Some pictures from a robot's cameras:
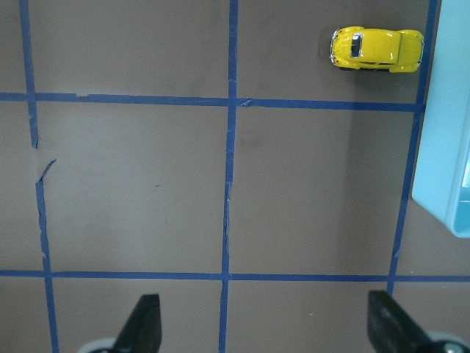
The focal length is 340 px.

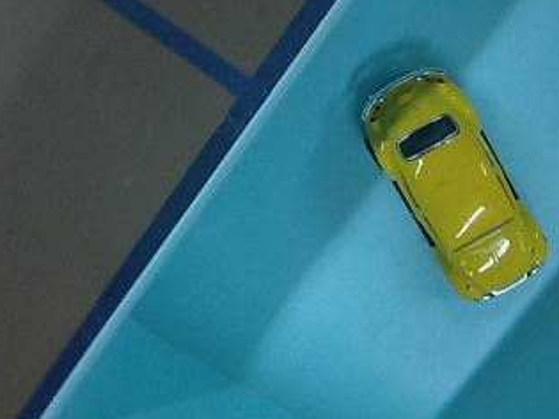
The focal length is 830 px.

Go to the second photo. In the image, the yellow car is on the right.
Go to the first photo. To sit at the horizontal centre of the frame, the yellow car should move left.
